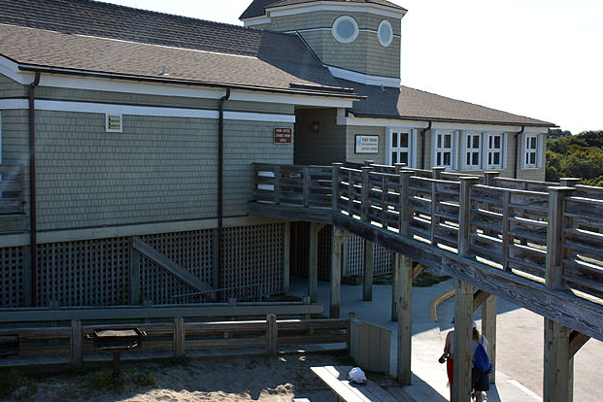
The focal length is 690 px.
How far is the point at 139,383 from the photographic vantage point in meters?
10.5

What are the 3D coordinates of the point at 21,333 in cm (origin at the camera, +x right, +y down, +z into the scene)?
(-437, 207, 1065)

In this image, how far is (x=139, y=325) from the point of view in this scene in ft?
37.7

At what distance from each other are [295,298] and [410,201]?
712 centimetres

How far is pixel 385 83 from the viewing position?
25.2 meters

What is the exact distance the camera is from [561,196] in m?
7.53

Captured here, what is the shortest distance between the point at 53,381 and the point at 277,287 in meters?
8.55

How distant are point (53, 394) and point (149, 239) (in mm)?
5639

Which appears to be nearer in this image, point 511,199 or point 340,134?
point 511,199

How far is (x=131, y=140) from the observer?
14.5 metres

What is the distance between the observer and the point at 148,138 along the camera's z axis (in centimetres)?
1479

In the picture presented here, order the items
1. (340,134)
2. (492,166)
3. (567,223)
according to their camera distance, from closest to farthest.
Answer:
1. (567,223)
2. (340,134)
3. (492,166)

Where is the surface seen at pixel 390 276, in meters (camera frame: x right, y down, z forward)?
(2.90, 2.44, 22.42)

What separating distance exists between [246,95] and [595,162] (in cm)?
4967

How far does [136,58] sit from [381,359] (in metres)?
8.73

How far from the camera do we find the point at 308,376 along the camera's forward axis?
12.0m

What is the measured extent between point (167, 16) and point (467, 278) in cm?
1369

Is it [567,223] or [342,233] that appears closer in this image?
[567,223]

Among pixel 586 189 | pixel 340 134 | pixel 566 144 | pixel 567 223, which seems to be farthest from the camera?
pixel 566 144

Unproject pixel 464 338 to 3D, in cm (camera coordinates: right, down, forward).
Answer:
(236, 199, 1001)

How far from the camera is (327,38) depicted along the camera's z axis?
24230mm

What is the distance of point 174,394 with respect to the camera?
10.4 m
